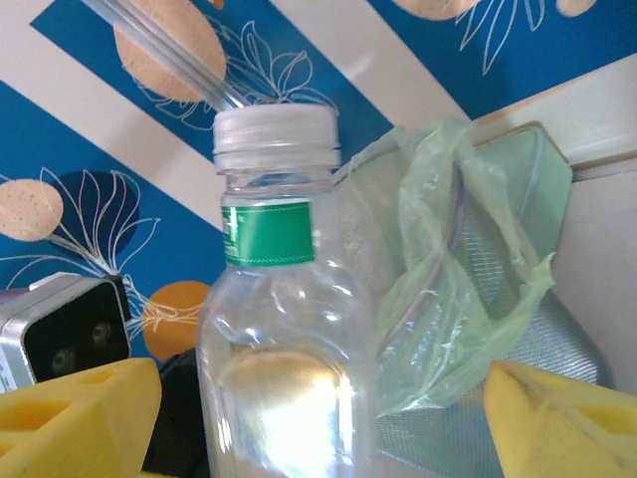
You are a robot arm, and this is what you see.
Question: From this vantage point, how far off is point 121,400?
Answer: Somewhere near 78 mm.

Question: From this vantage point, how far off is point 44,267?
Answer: Somewhere near 636 mm.

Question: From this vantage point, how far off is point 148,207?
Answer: Somewhere near 729 mm.

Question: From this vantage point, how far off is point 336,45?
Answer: Somewhere near 587 mm.

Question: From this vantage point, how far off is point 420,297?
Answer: Somewhere near 217 mm.

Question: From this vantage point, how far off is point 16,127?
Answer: Somewhere near 633 mm.

